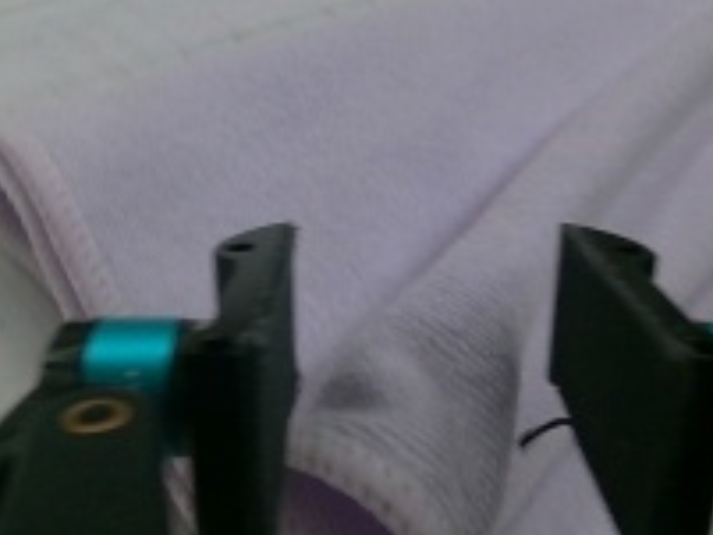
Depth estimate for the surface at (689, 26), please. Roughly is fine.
26 centimetres
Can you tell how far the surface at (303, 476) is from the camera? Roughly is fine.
10 centimetres
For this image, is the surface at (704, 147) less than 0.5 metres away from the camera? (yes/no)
yes
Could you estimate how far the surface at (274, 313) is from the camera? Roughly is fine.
8 centimetres
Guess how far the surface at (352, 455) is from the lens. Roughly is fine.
9 centimetres
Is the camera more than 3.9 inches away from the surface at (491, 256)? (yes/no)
yes
